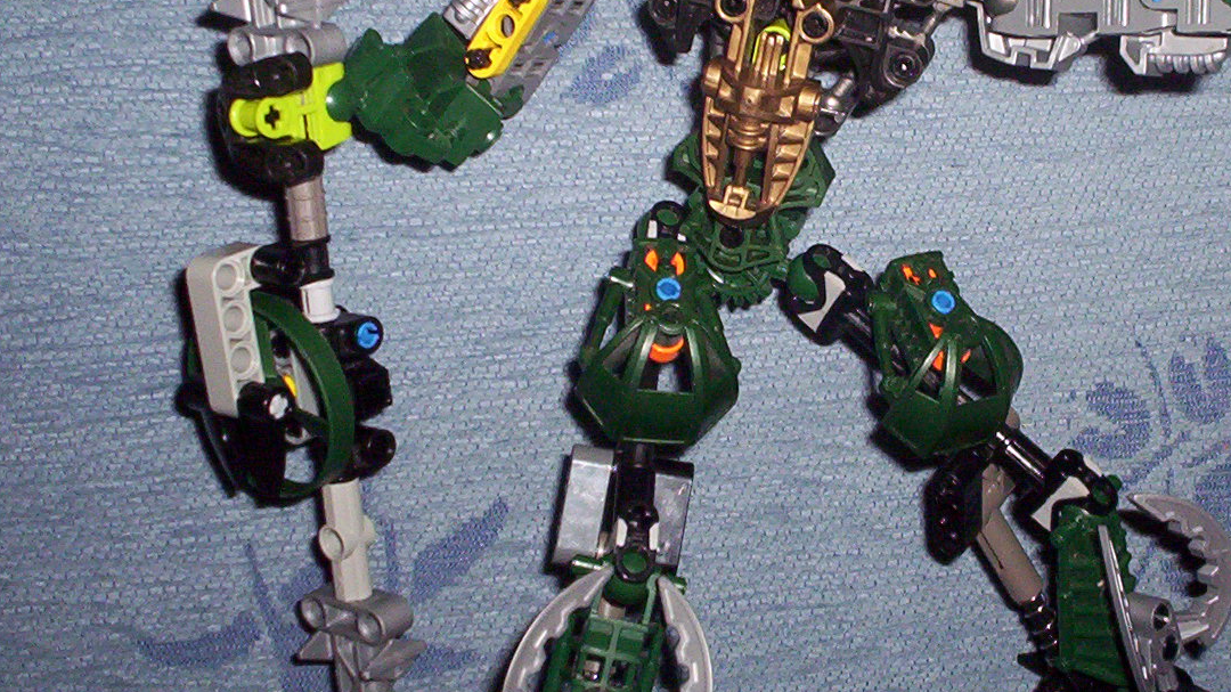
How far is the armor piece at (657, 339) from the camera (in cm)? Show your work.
Edges: (660, 202), (660, 446)
True size ≈ 4.9 cm
Size in the image = 446 − 202 = 244 px
Focal length ≈ 2050 px
Depth = focal length × true size / size in the image = 2050 × 4.9 / 244 = 41.2 cm
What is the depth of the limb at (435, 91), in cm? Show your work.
Edges: (353, 43), (492, 145)
True size ≈ 3.3 cm
Size in the image = √((492 − 353)² + (145 − 43)²) = 172 px
Depth = focal length × true size / size in the image = 2050 × 3.3 / 172 = 39.3 cm
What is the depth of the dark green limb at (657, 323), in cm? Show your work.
Edges: (660, 202), (660, 445)
True size ≈ 4.9 cm
Size in the image = 445 − 202 = 243 px
Depth = focal length × true size / size in the image = 2050 × 4.9 / 243 = 41.3 cm
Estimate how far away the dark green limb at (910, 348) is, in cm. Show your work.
Edges: (821, 244), (985, 441)
True size ≈ 4.9 cm
Size in the image = √((985 − 821)² + (441 − 244)²) = 256 px
Depth = focal length × true size / size in the image = 2050 × 4.9 / 256 = 39.2 cm
